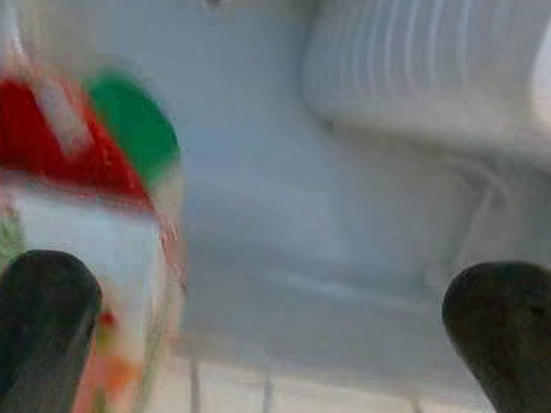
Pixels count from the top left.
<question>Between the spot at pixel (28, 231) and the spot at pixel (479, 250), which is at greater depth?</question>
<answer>the spot at pixel (479, 250)</answer>
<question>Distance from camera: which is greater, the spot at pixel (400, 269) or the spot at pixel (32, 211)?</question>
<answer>the spot at pixel (400, 269)</answer>
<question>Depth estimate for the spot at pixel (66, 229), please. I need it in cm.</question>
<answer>about 10.6 cm</answer>
